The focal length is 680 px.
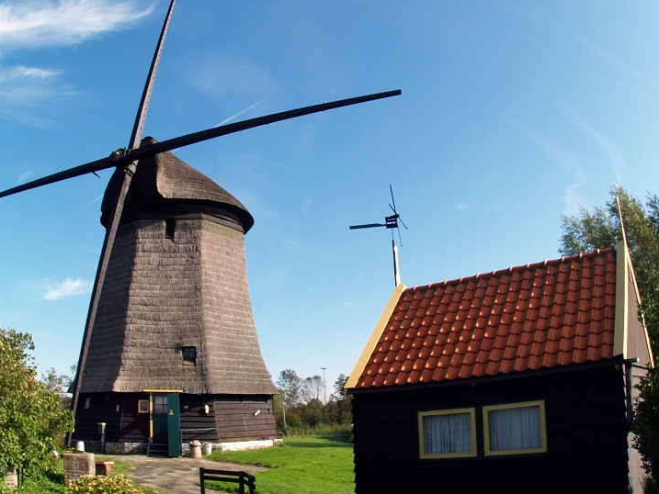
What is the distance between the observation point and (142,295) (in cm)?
2562

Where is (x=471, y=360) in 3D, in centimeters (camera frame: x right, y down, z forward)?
(241, 192, 1146)

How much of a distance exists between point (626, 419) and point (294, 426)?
36273mm

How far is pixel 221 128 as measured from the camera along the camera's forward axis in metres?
18.0

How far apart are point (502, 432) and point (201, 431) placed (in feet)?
52.3

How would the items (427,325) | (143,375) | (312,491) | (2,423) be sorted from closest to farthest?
1. (2,423)
2. (427,325)
3. (312,491)
4. (143,375)

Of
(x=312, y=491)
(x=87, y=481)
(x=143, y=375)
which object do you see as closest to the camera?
(x=87, y=481)

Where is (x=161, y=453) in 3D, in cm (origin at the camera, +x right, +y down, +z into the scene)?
(-601, 738, 2387)

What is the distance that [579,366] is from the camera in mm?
10100

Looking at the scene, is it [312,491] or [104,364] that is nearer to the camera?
[312,491]

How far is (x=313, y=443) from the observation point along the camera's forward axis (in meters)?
30.9

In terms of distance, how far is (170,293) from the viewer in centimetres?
2592

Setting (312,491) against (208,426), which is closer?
(312,491)

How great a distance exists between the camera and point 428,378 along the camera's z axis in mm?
11469

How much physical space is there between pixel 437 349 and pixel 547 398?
2284 millimetres

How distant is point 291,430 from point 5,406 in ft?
105

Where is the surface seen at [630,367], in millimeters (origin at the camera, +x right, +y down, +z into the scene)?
(4727, 1902, 10668)

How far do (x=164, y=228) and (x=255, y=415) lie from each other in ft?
27.1

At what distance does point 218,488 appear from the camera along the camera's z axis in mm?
16744

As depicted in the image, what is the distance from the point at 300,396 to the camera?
226 feet

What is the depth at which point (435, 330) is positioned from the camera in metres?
12.8

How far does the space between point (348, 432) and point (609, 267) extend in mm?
27072

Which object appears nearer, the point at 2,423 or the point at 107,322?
the point at 2,423
